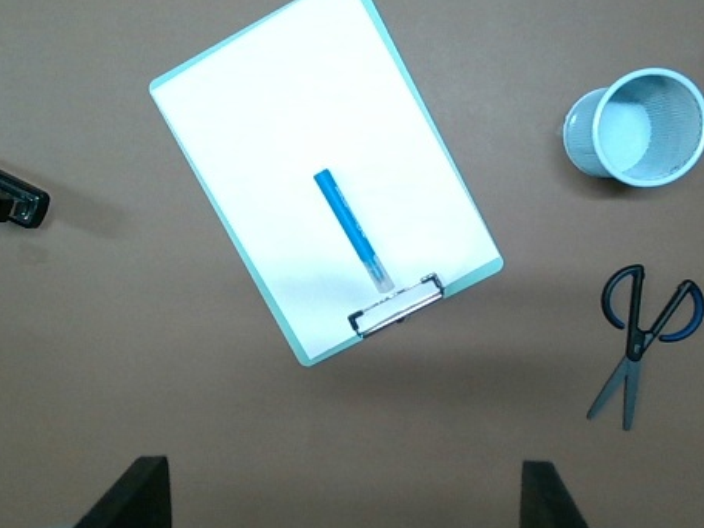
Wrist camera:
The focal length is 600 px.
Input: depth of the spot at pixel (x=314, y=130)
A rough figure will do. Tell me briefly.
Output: Estimated at 56 centimeters.
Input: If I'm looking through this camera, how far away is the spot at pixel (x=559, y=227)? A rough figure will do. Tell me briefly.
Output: 55 centimeters, roughly.
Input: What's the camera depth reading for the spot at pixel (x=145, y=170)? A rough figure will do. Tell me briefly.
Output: About 58 centimeters from the camera.
